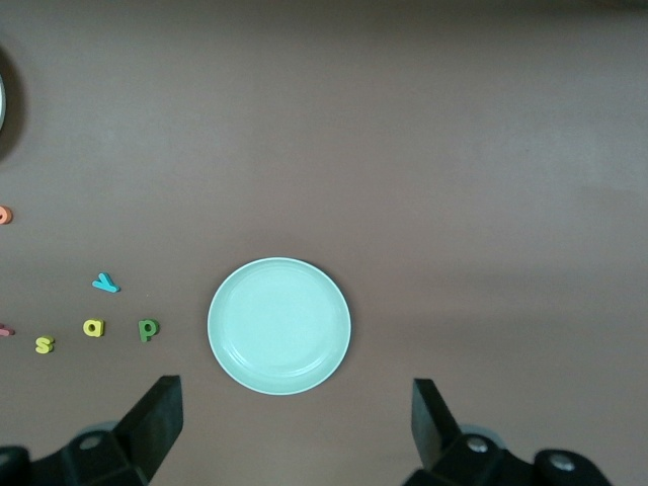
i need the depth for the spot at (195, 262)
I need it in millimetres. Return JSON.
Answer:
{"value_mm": 557}
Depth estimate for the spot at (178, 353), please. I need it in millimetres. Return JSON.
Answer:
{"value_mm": 575}
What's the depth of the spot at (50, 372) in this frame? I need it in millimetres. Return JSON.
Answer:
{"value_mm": 580}
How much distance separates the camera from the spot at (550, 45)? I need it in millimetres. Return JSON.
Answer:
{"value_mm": 518}
